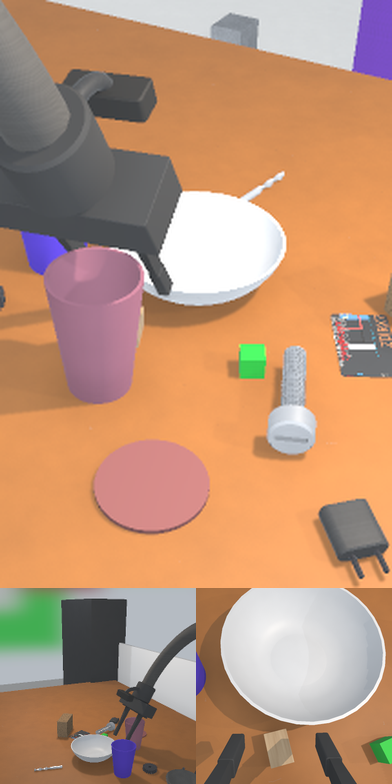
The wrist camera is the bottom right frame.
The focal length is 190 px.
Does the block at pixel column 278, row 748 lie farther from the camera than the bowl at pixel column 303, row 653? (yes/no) no
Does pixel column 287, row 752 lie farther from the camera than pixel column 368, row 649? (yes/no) no
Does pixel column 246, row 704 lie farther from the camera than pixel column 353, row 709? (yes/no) yes
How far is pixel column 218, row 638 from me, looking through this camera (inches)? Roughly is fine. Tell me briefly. Somewhere near 9 inches.
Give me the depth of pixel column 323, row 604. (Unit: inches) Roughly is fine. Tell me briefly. Depth: 10 inches.
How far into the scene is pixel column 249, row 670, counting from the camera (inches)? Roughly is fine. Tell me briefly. 8 inches, roughly.
